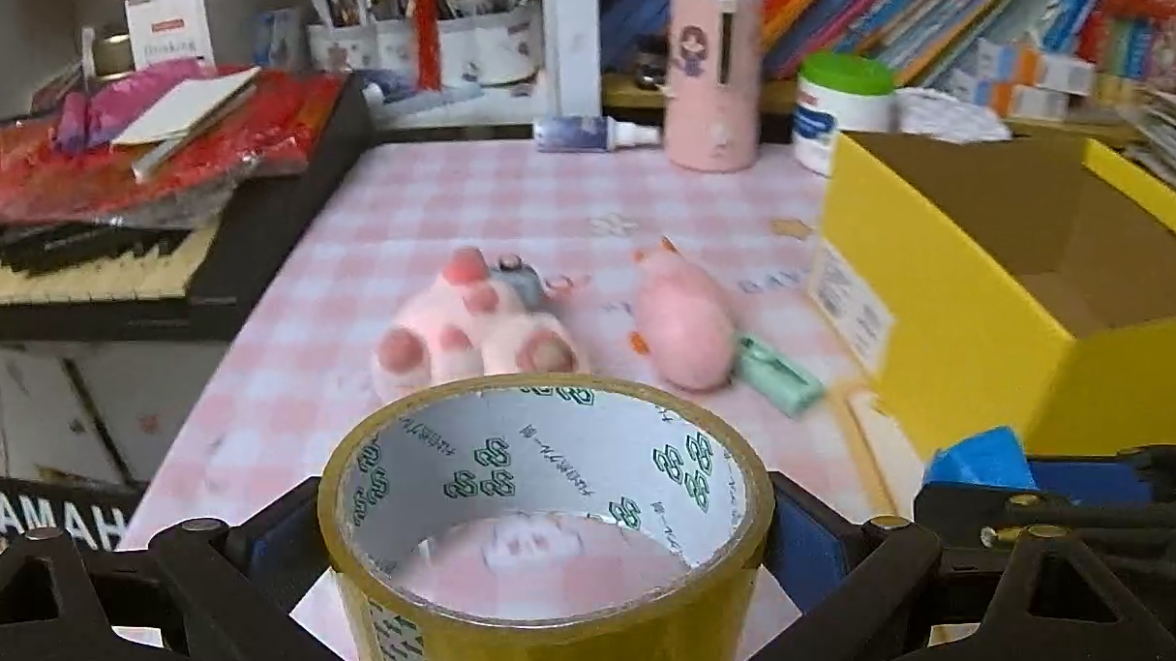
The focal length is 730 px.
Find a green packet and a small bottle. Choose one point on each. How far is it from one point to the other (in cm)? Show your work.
Green packet: pixel (778, 372), depth ~ 38.2 cm
Small bottle: pixel (595, 133), depth ~ 66.1 cm
Gap in the image plane ~ 21.5 cm
Depth gap = 66.1 - 38.2 = 27.9 cm
Distance = sqrt(gap in the image plane**2 + depth gap**2) = sqrt(21.5**2 + 27.9**2) = 35.2 cm
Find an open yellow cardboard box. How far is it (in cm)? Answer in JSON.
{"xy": [1128, 358], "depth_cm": 24.5}
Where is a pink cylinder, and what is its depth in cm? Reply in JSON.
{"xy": [710, 77], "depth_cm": 58.5}
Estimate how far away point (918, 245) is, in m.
0.33
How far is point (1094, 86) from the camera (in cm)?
73.4
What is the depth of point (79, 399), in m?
1.02
